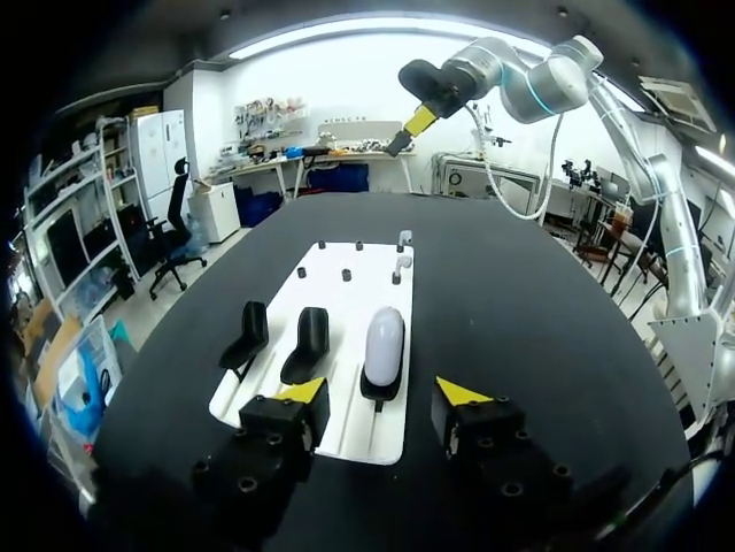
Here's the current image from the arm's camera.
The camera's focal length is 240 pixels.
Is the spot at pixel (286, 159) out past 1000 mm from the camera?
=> yes
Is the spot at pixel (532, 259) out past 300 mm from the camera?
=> yes
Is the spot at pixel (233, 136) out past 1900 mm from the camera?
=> yes
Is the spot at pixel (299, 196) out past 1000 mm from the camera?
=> yes
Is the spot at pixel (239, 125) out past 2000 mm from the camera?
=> yes
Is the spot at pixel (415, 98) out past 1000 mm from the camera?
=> yes
